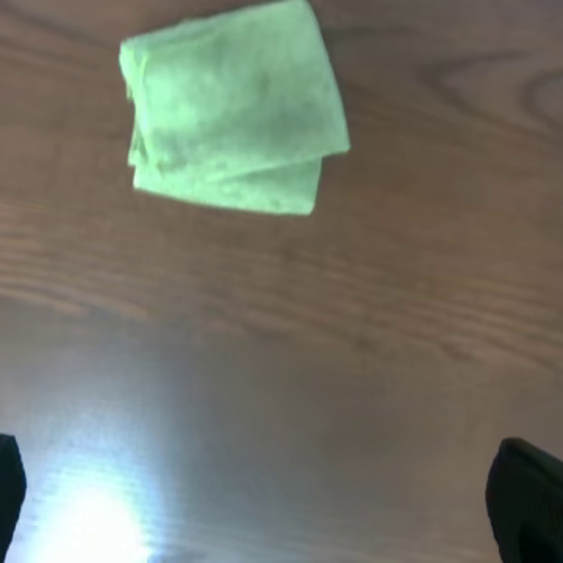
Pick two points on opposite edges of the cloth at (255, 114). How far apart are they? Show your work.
Actual size: about 16.1 cm
Opposite edges: (134, 139), (339, 98)
Size in pixels = sqrt((339 - 134)^2 + (139 - 98)^2) = 209 px
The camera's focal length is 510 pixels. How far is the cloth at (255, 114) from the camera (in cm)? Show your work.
Distance = focal length * actual size / size in pixels = 510 * 16.1 / 209 = 39.3 cm
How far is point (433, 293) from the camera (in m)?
0.443
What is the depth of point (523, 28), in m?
0.465
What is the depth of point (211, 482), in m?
0.417
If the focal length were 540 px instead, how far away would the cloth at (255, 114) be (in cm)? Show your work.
Distance = focal length * actual size / size in pixels = 540 * 16.1 / 209 = 41.6 cm
